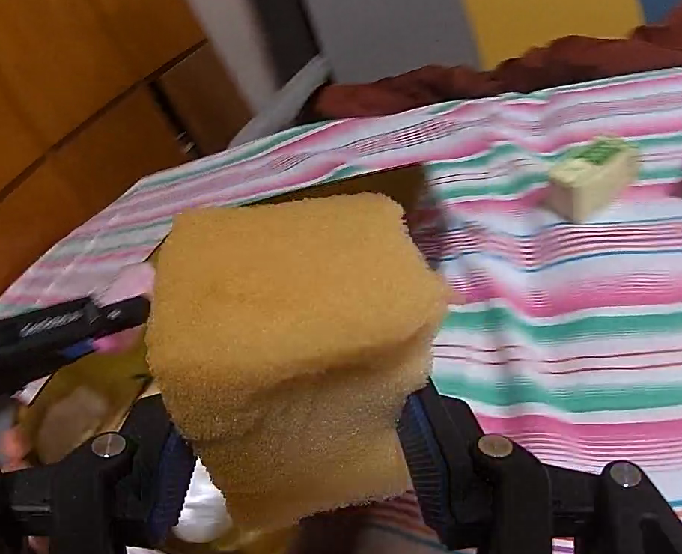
distance camera to the point at (137, 443) ... 7.7 centimeters.
the small soap box distance from lens ... 25.3 centimeters.
